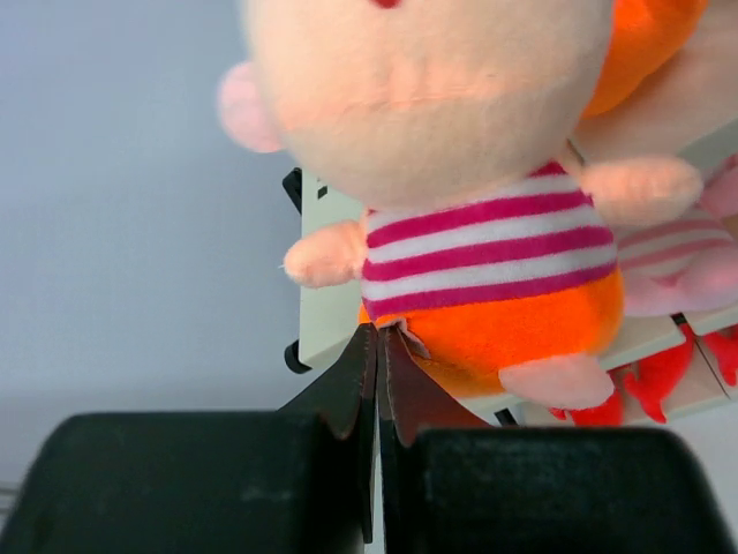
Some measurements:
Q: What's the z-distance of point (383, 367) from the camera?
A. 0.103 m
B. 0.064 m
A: A
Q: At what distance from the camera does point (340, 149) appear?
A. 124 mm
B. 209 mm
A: A
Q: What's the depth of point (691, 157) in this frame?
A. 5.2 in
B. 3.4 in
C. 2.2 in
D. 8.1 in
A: D
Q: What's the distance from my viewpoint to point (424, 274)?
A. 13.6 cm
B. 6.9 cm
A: A
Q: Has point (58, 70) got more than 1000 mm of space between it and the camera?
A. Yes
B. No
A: B
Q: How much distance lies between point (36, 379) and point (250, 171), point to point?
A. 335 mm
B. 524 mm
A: A
